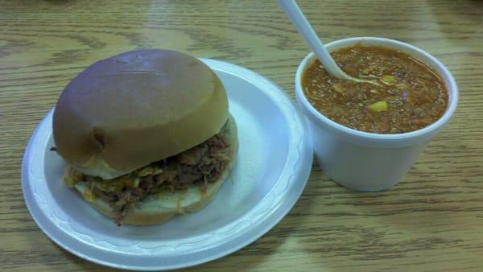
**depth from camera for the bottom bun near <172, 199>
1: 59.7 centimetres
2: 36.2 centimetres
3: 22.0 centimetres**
2: 36.2 centimetres

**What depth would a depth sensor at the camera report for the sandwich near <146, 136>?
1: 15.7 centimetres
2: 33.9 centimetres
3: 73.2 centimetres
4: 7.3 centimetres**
2: 33.9 centimetres

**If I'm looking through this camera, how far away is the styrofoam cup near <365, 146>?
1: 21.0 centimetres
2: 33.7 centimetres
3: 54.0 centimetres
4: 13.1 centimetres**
2: 33.7 centimetres

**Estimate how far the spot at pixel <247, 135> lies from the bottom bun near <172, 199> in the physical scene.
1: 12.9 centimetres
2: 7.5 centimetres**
2: 7.5 centimetres

